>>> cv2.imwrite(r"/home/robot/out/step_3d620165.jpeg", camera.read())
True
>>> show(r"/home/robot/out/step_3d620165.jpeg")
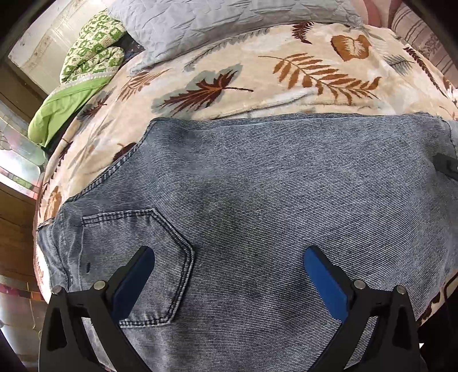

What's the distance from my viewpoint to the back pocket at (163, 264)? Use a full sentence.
The back pocket at (163, 264) appears at a camera distance of 12.3 centimetres.
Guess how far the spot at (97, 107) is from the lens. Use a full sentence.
The z-distance from the camera to the spot at (97, 107) is 34.9 centimetres.
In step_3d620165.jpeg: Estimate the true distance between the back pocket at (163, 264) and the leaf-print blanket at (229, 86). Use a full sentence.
From the back pocket at (163, 264) to the leaf-print blanket at (229, 86) it is 22.1 centimetres.
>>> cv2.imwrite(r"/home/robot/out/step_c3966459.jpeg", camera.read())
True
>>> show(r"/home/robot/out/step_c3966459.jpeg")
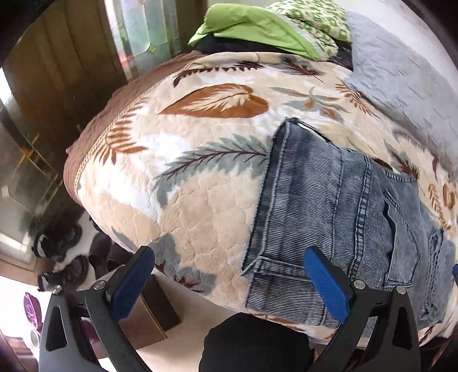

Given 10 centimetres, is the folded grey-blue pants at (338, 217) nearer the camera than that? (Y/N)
N
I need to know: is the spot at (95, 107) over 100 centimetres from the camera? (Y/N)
N
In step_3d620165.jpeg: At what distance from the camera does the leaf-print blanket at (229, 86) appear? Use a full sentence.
The depth at the leaf-print blanket at (229, 86) is 20.1 centimetres.
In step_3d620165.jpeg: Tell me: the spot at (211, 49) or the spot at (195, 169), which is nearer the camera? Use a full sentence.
Between the spot at (211, 49) and the spot at (195, 169), the one closer to the camera is the spot at (195, 169).
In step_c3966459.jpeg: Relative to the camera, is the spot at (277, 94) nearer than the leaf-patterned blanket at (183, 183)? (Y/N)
N
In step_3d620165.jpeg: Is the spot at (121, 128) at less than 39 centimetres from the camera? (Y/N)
Y
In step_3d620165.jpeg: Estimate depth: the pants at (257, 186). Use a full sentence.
Measured from the camera, the pants at (257, 186) are 12.8 centimetres away.
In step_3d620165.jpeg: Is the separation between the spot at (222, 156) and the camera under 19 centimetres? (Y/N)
Y
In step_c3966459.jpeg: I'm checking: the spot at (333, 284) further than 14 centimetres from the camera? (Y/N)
N
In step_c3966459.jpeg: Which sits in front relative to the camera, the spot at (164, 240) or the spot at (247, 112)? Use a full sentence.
Of the spot at (164, 240) and the spot at (247, 112), the camera is closer to the spot at (164, 240).
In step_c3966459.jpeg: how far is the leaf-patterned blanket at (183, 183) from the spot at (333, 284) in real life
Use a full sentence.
From the spot at (333, 284) to the leaf-patterned blanket at (183, 183) it is 17.0 centimetres.
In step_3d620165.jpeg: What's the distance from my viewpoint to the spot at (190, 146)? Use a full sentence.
The camera sees the spot at (190, 146) at a depth of 15.7 centimetres.
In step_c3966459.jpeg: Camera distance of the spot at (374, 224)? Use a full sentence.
Looking through the camera, the spot at (374, 224) is about 13.6 centimetres away.
